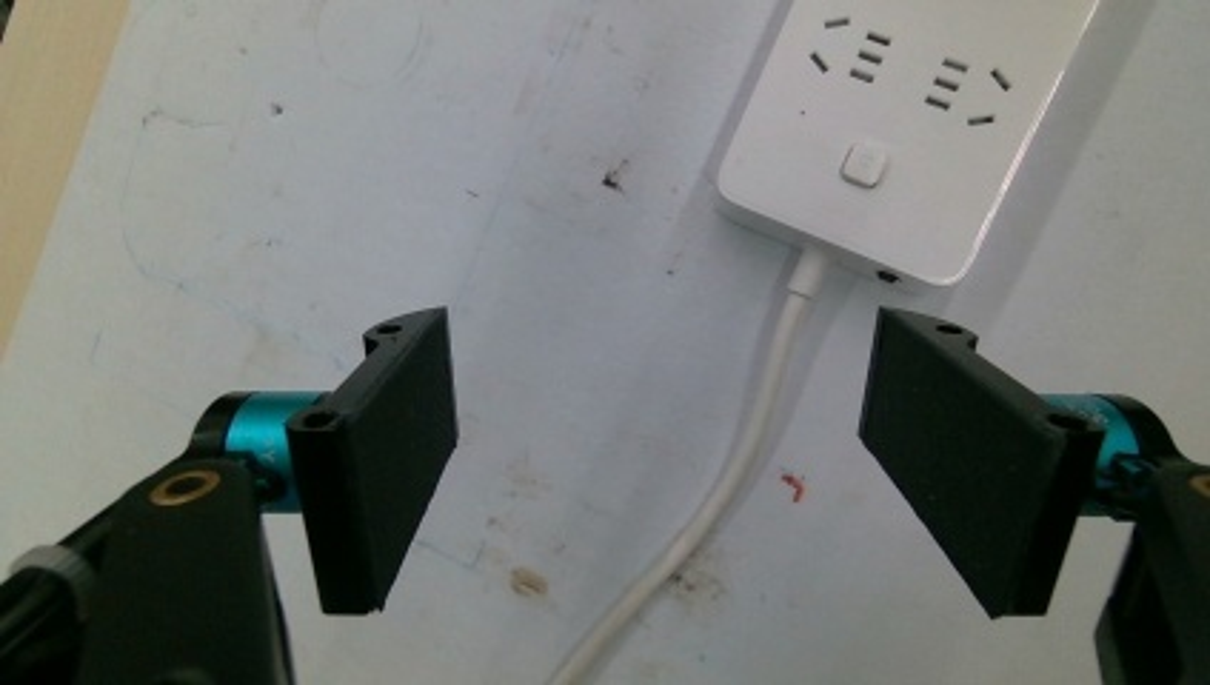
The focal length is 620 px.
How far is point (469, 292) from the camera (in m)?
0.25
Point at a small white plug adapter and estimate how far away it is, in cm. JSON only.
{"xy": [906, 89], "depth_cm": 19.7}
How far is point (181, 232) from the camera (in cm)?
28.0
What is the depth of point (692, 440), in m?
0.24
